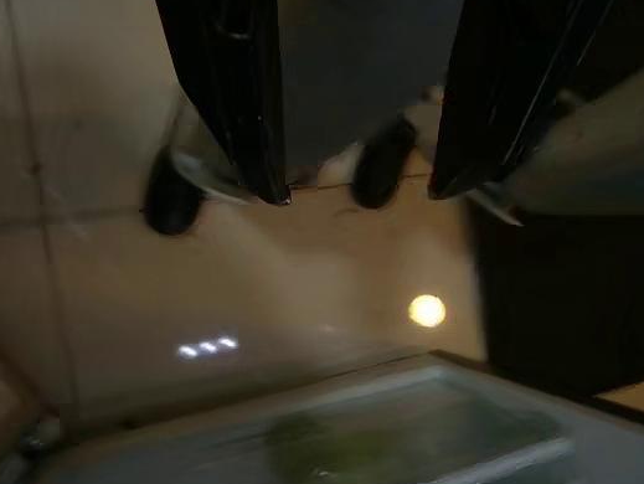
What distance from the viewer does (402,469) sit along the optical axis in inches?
14.28

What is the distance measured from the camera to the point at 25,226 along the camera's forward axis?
0.519m

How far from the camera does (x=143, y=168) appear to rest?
1.836ft

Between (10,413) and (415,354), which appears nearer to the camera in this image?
(10,413)

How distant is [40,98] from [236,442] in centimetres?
41.5

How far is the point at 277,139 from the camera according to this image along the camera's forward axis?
0.094m

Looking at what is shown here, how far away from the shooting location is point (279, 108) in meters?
0.093

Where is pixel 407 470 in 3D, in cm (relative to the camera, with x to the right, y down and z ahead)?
(6.3, 17.0, 35.9)

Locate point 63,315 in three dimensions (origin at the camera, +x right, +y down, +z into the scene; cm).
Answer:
(-28.0, 8.0, 52.4)

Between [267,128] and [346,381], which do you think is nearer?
[267,128]

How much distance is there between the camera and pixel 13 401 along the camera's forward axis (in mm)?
458

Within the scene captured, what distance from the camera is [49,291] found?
521 millimetres

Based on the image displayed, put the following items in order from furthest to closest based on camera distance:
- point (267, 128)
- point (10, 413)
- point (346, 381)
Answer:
point (346, 381) → point (10, 413) → point (267, 128)

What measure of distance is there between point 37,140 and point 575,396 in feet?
1.933

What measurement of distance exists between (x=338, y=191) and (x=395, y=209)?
0.275 ft

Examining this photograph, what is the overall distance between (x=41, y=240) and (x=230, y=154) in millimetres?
518

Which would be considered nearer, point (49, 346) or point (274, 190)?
point (274, 190)

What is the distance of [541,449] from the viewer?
36.2 centimetres

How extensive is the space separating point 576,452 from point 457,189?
0.373 meters

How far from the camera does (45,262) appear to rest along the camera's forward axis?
52.3 cm

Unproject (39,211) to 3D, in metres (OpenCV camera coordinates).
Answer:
(-0.306, -0.033, 0.524)

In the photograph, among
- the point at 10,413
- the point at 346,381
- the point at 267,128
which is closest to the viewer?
the point at 267,128

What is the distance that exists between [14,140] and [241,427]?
38.7 centimetres
